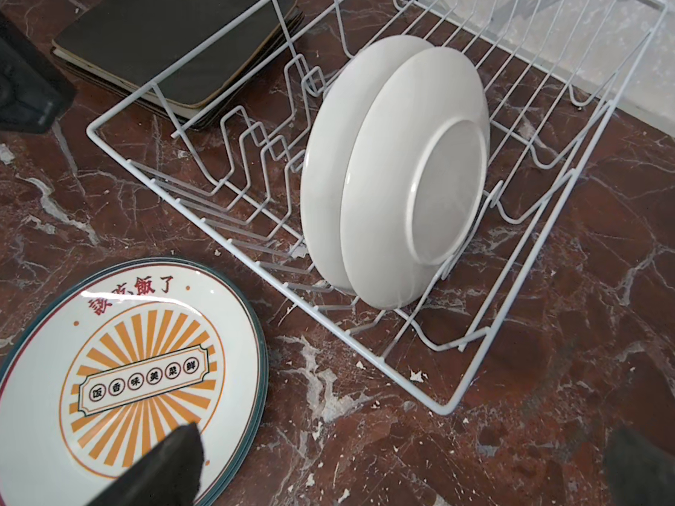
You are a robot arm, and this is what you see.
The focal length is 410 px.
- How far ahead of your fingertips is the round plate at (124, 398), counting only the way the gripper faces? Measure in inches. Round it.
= 7
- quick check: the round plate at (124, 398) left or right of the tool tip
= left
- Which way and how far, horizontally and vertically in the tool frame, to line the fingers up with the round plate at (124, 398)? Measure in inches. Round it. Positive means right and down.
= -8, 7
